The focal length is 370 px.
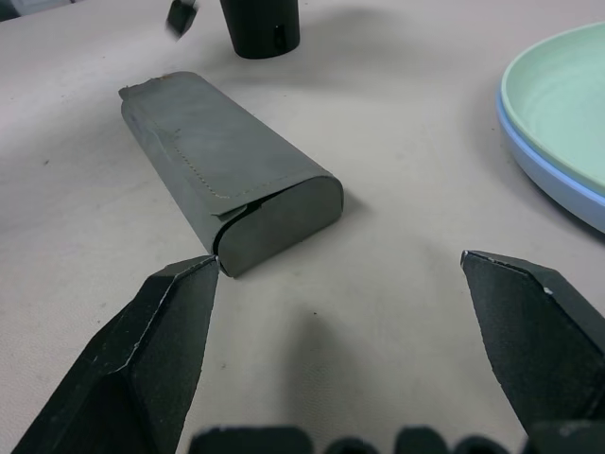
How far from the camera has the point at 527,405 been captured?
73 millimetres

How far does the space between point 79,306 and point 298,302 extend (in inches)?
3.45

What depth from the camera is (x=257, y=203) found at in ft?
0.412

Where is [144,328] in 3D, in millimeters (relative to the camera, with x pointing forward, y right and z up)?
(64, -27, -18)

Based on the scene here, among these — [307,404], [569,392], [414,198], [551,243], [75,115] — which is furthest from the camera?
[75,115]

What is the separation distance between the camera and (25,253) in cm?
17.4

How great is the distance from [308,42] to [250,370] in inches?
10.62

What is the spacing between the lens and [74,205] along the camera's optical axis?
0.194m

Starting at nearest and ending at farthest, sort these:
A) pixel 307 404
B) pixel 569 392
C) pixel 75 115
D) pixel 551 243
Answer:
pixel 569 392
pixel 307 404
pixel 551 243
pixel 75 115

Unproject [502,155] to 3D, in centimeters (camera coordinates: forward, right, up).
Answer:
(17.3, 9.5, 3.4)

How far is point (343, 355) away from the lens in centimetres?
11.7

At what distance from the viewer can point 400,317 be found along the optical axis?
0.406 feet

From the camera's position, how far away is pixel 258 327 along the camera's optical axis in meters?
0.129

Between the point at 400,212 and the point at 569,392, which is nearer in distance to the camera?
the point at 569,392

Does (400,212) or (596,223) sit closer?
(596,223)

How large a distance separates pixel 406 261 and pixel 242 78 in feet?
0.636

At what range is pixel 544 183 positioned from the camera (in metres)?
0.134

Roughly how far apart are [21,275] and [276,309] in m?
0.120

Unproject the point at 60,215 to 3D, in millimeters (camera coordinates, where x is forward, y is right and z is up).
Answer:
(190, -124, 7)

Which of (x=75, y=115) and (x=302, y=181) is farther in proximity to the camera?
(x=75, y=115)

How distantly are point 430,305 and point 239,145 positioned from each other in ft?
0.314

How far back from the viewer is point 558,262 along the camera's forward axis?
5.07 inches
